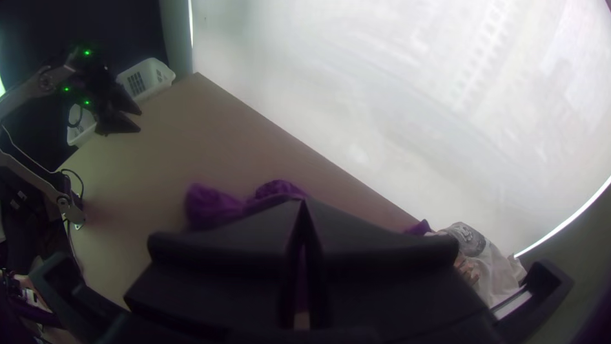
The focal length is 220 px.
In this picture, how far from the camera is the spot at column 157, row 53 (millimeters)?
1271
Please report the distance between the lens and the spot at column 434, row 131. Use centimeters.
61.1
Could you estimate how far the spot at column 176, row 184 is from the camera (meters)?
0.508
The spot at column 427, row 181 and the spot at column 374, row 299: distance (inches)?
31.7
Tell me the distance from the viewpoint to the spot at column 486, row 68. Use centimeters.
39.6
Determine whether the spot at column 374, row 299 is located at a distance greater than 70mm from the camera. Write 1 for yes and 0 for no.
0
